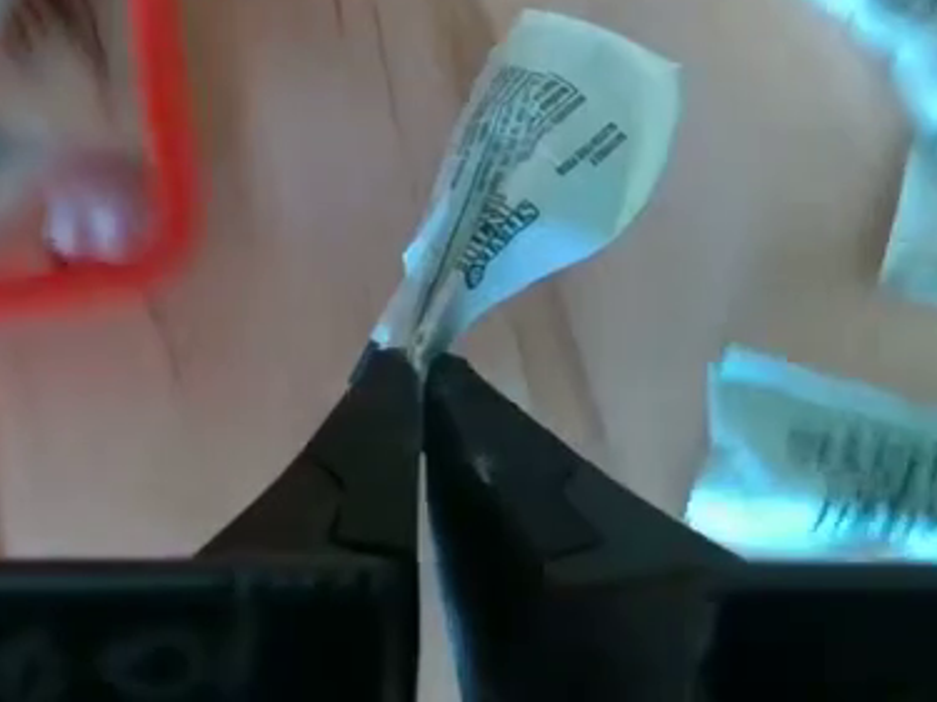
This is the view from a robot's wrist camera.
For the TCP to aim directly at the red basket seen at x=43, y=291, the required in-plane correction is 6 cm to the left and 1 cm up.
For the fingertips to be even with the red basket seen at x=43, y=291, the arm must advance 2 cm.
